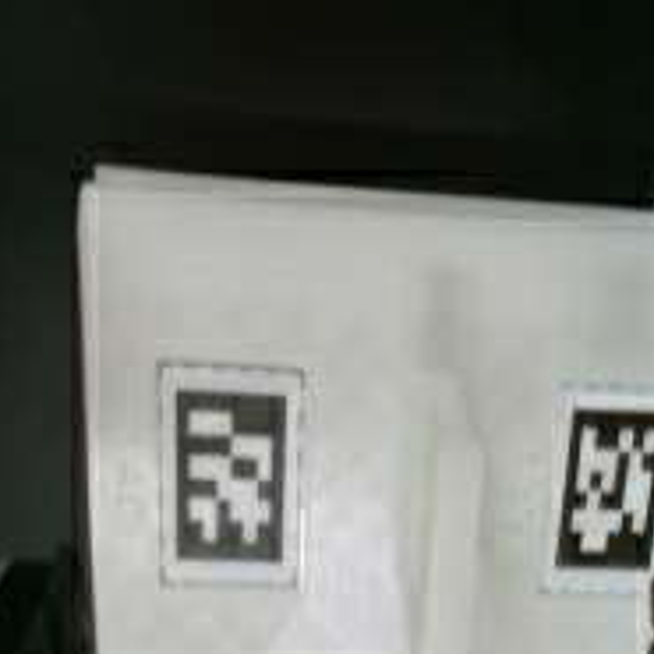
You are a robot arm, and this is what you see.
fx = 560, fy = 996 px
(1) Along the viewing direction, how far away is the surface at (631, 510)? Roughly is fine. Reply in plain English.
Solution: The depth at the surface at (631, 510) is 11 cm.
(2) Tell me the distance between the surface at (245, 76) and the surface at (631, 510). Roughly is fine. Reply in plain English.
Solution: As the crow flies, the surface at (245, 76) to the surface at (631, 510) is 9 cm.
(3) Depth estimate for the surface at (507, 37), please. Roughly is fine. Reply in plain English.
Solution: The distance between the lens and the surface at (507, 37) is 10 cm.
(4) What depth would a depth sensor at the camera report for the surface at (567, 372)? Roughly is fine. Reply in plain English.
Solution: The camera sees the surface at (567, 372) at a depth of 10 cm.
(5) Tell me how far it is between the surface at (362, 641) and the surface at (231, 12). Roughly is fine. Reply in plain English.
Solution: The 3D distance between the surface at (362, 641) and the surface at (231, 12) comes to 7 cm.
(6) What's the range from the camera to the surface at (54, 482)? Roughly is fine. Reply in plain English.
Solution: The camera is separated from the surface at (54, 482) by 12 cm.
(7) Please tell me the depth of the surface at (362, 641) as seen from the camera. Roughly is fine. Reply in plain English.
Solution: Along the camera's viewing axis, the surface at (362, 641) is 11 cm out.
